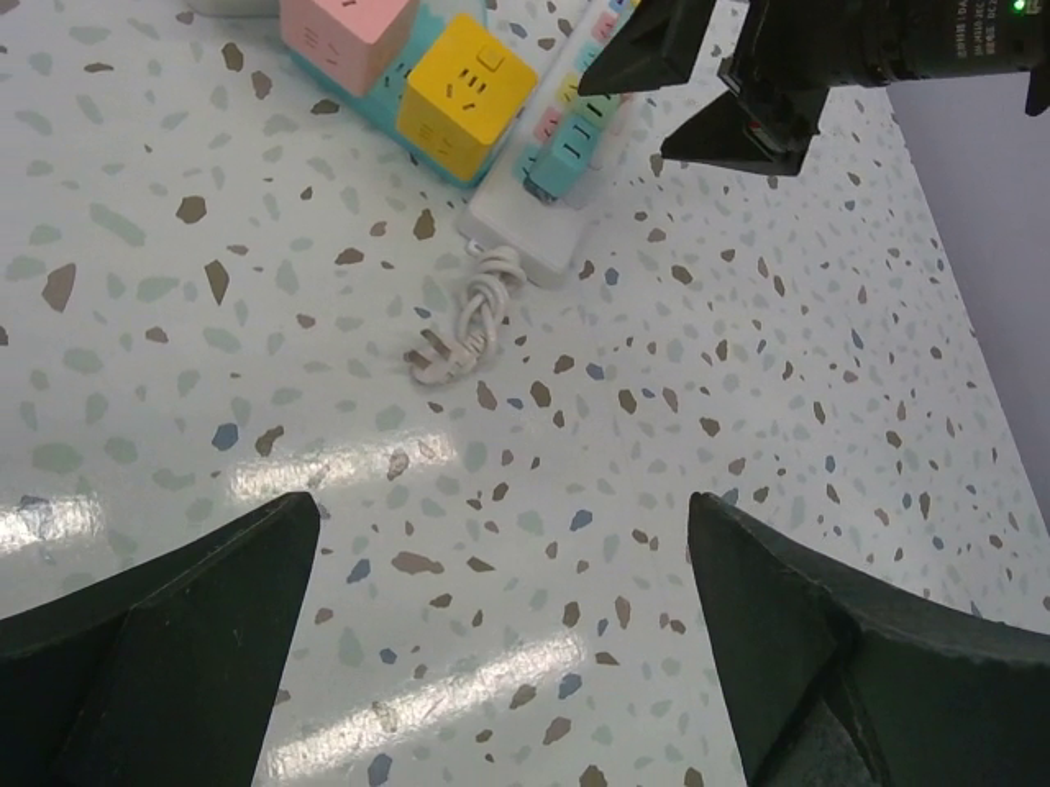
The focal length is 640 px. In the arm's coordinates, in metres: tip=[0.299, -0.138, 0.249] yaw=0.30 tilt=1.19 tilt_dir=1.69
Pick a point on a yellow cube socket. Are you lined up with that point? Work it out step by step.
Yellow cube socket: pixel (468, 86)
Where the gripper would land if lowered vertically: (337, 559)
Error right in the picture ≈ 0.034 m
Error up in the picture ≈ 0.259 m
Picture right, in the arm's axes = (cos(yaw), sin(yaw)) = (cos(0.30), sin(0.30)) = (0.955, 0.296)
Picture up, in the arm's axes = (-sin(yaw), cos(yaw)) = (-0.296, 0.955)
Move = error right * picture right + error up * picture up = 0.034 * (0.955, 0.296) + 0.259 * (-0.296, 0.955) = (-0.044, 0.257) m
Goal = tip + move = (0.299, -0.138) + (-0.044, 0.257) = (0.255, 0.119) m
Length of the move = sqrt((-0.044)^2 + 0.257^2) = 0.261 m
Lined up (within 0.02 m)? 0.261 >= 0.02, so no
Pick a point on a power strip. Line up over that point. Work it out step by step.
Power strip: pixel (504, 213)
Where the gripper would land if lowered vertically: (337, 559)
Error right in the picture ≈ 0.083 m
Error up in the picture ≈ 0.224 m
Picture right, in the arm's axes = (cos(yaw), sin(yaw)) = (cos(0.30), sin(0.30)) = (0.955, 0.296)
Picture up, in the arm's axes = (-sin(yaw), cos(yaw)) = (-0.296, 0.955)
Move = error right * picture right + error up * picture up = 0.083 * (0.955, 0.296) + 0.224 * (-0.296, 0.955) = (0.013, 0.238) m
Goal = tip + move = (0.299, -0.138) + (0.013, 0.238) = (0.312, 0.100) m
Length of the move = sqrt(0.013^2 + 0.238^2) = 0.238 m
Lined up before the move (within 0.02 m)? 0.238 >= 0.02, so no
